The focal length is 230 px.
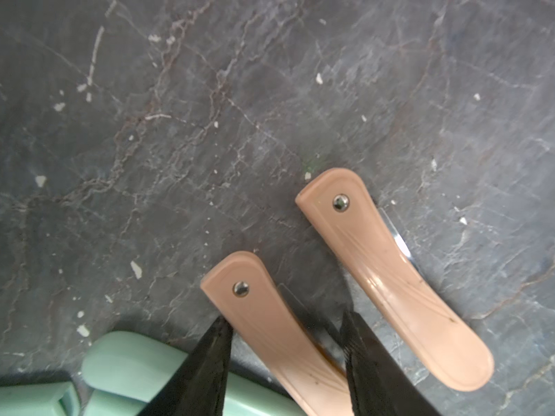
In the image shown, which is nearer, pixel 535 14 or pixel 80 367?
pixel 535 14

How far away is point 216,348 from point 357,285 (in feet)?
0.177

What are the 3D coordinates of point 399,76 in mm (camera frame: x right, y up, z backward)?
(40, 40, -72)

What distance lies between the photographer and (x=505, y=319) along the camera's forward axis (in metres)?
0.091

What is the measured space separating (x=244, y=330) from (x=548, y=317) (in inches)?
4.72

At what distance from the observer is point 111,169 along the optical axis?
8.4 centimetres

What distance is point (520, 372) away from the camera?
0.316 ft

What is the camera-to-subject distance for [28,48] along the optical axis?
75mm

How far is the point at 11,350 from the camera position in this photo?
0.336 feet

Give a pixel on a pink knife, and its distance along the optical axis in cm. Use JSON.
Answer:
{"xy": [264, 324], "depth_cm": 8.4}

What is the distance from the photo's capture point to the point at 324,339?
0.095 m

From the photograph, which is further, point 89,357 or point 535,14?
point 89,357

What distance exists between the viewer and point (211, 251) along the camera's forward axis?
8.9cm

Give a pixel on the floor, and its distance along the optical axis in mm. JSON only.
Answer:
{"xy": [135, 144], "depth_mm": 81}

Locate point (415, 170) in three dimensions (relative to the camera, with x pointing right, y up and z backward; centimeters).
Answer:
(4.8, 1.3, -7.9)

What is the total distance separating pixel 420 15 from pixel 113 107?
0.336 feet

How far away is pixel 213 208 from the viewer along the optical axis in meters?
0.085

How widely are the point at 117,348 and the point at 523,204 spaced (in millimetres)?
159

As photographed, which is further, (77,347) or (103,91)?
(77,347)
